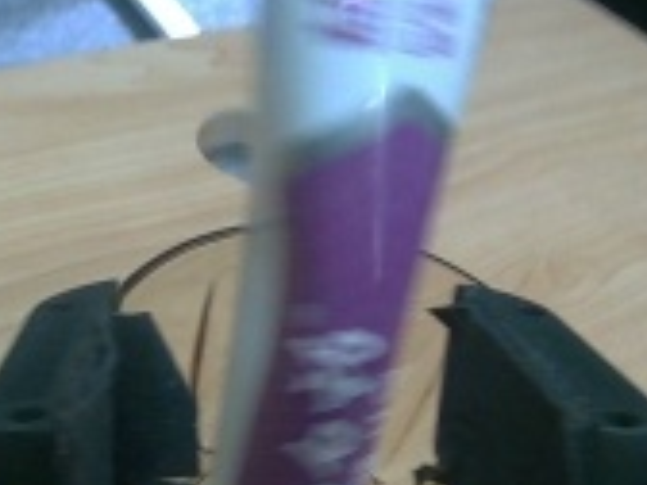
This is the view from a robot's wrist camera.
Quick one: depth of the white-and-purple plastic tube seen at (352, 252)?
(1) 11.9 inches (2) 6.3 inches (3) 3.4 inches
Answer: 3
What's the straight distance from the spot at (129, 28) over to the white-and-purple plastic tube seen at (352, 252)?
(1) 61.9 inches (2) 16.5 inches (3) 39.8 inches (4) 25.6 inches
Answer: 1
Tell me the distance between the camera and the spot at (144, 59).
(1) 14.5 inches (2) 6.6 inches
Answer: 1
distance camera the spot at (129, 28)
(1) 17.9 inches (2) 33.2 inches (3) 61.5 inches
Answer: 3
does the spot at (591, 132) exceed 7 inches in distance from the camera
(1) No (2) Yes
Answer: 2
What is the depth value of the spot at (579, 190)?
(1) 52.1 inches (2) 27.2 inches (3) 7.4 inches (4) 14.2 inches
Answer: 4
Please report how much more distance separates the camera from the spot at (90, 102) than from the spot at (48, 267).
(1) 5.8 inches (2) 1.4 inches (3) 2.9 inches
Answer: 3
